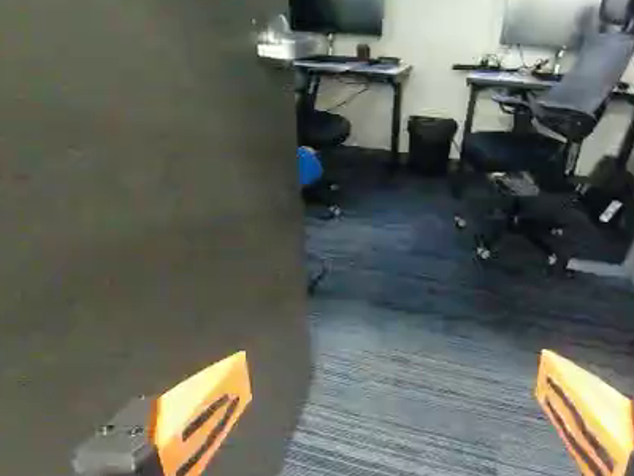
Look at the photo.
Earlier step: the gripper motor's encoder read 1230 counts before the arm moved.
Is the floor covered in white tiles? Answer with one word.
No
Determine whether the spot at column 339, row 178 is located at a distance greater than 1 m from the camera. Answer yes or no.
yes
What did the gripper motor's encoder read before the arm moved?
The encoder read 1230 counts.
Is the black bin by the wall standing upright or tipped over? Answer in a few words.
Standing upright
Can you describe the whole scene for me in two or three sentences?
This looks like an office with desks, monitors and wheeled chairs along a pale wall, over a streaky blue-grey carpet. A large, plain dark grey-brown surface blocks most of the left side of the view. Two orange gripper fingers with dark slots show at the bottom.
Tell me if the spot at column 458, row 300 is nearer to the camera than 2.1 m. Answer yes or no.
yes
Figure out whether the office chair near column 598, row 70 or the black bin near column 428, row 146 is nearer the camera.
office chair
